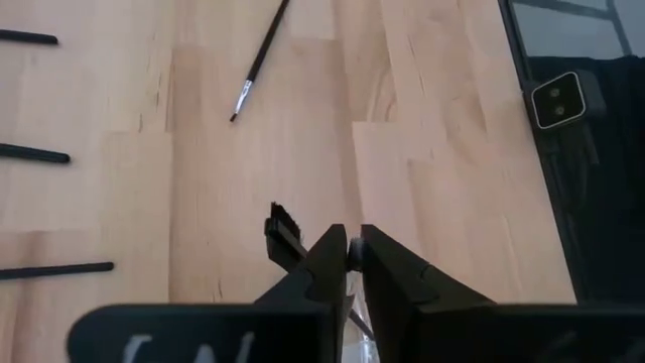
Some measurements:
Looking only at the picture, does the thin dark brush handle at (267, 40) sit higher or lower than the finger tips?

Higher

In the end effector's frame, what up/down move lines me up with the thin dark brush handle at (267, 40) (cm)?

Up by 7.5 cm

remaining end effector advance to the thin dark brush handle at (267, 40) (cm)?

19.4 cm

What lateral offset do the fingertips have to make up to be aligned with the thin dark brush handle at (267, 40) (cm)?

Left by 5.8 cm

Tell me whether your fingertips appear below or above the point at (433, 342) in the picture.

Above

